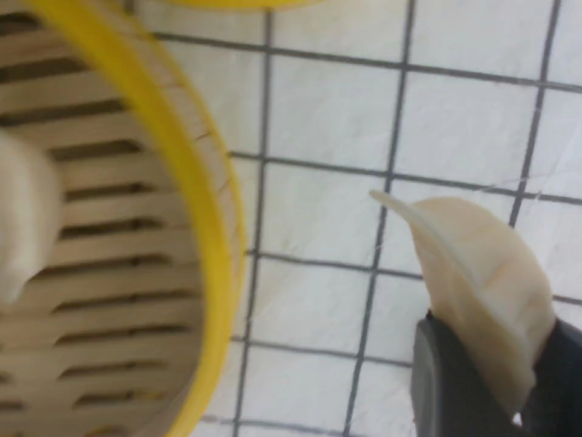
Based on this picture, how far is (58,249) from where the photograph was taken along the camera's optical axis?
0.193 metres

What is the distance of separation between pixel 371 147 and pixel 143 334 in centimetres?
11.1

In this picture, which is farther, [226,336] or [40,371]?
[40,371]

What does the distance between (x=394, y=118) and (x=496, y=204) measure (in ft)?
0.172

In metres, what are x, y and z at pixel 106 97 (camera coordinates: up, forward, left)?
(0.039, 0.178, 0.060)

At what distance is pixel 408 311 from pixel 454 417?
0.494ft

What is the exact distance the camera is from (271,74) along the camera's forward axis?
0.204 m

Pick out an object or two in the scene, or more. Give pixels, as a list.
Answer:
- cream dumpling (481, 285)

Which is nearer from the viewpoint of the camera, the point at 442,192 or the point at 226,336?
the point at 226,336

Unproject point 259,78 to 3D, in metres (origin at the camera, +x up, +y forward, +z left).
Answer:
(0.052, 0.204, 0.012)

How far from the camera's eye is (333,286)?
0.227 meters

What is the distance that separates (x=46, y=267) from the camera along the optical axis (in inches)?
7.81

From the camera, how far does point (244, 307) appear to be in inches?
9.04

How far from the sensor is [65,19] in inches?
5.31

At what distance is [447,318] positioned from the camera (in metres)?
0.109

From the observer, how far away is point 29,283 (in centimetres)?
19.8

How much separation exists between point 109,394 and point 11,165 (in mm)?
96

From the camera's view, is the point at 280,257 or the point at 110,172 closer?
the point at 110,172
